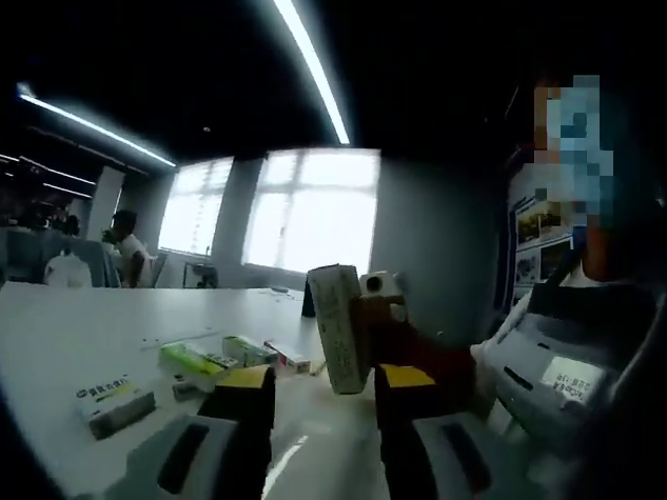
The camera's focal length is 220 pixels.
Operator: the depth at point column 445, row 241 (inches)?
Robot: 91.1 in
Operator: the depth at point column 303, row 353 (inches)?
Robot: 21.2 in
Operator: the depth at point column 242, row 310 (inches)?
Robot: 35.2 in
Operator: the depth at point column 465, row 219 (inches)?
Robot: 89.0 in
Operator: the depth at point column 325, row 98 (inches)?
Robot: 68.3 in
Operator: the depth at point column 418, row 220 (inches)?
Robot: 96.3 in
